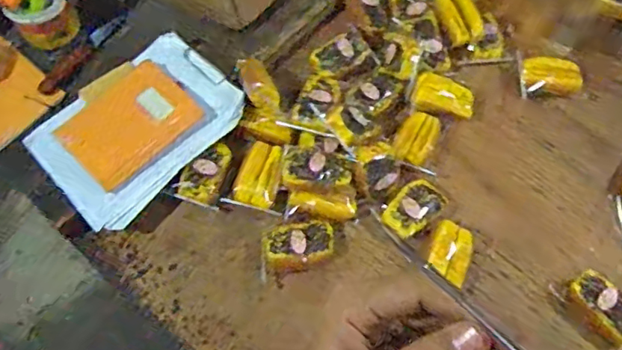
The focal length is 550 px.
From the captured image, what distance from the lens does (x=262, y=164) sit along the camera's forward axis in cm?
96.0

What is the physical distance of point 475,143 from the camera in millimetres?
1057

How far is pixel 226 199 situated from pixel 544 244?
0.600 metres

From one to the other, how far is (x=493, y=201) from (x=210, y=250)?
1.775ft

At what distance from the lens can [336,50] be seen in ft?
3.407

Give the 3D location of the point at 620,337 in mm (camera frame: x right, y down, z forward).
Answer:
(486, 255, 865)

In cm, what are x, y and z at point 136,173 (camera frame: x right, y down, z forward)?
(-29.1, -0.2, 91.8)

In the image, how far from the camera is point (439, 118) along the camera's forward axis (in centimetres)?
101.7

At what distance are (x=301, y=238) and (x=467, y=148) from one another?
376mm

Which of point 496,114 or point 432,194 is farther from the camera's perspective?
point 496,114

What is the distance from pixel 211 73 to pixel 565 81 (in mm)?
668

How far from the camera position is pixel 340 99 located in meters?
0.996

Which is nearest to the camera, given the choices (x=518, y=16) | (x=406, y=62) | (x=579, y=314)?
(x=579, y=314)

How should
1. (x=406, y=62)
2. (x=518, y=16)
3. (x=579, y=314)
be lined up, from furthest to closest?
(x=518, y=16) → (x=406, y=62) → (x=579, y=314)

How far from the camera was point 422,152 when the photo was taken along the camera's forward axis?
996 mm

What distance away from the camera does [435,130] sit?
3.289 ft

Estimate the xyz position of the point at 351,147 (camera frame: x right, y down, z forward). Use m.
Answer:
(0.066, -0.044, 0.898)

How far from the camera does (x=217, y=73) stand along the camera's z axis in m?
1.000

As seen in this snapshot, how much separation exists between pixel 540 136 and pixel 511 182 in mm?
106

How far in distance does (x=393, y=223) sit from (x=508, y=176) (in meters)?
0.282

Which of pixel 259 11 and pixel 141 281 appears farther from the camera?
pixel 259 11

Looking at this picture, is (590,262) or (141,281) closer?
(141,281)

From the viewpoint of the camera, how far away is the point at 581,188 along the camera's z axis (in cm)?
104.9
